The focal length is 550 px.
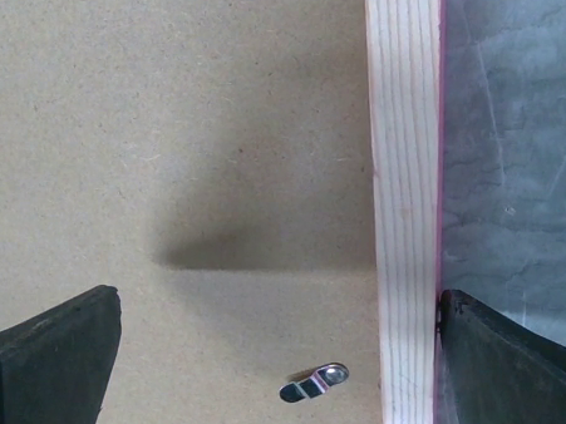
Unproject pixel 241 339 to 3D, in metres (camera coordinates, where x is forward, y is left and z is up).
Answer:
(0.185, 0.014, -0.043)

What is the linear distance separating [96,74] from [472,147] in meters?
0.104

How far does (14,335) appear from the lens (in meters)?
0.104

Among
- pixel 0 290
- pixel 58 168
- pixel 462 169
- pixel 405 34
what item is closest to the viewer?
pixel 405 34

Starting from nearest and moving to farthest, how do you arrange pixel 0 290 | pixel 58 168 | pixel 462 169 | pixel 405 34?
1. pixel 405 34
2. pixel 462 169
3. pixel 58 168
4. pixel 0 290

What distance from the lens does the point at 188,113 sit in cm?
15.2

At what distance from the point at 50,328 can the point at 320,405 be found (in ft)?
0.349

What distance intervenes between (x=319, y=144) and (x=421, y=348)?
0.061 m

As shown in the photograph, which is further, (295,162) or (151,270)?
(151,270)

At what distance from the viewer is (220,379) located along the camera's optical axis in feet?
0.645

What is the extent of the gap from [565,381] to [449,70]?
0.075 metres

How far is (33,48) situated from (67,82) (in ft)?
0.042

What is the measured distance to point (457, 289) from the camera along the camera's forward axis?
5.95 inches

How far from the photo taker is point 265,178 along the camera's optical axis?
154 mm

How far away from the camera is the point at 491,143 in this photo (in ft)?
0.428

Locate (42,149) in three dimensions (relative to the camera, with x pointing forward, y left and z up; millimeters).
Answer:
(174, 76, 20)

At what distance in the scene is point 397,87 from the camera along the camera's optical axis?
12.0 cm

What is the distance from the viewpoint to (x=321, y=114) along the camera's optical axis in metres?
0.141

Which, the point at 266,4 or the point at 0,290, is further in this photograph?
the point at 0,290

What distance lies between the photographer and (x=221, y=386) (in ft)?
0.650

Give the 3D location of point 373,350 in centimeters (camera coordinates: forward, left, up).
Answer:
(16.9, -2.8, -4.3)

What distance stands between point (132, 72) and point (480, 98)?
92 millimetres

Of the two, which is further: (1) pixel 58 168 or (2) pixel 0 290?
(2) pixel 0 290
